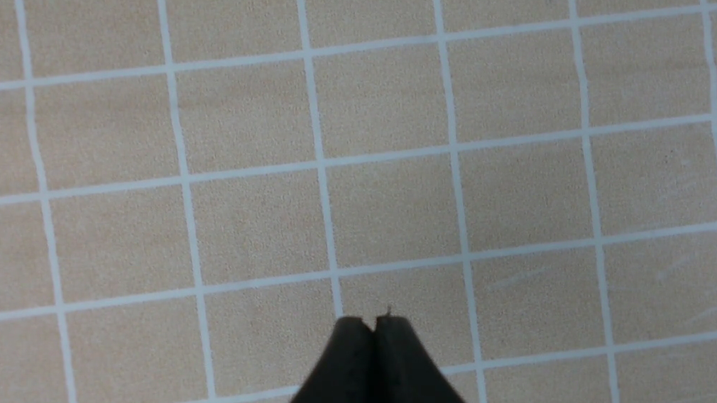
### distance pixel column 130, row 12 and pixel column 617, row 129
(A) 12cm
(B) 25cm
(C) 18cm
C

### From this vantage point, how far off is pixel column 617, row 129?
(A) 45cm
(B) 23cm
B

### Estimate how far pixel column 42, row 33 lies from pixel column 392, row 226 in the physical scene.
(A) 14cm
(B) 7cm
A

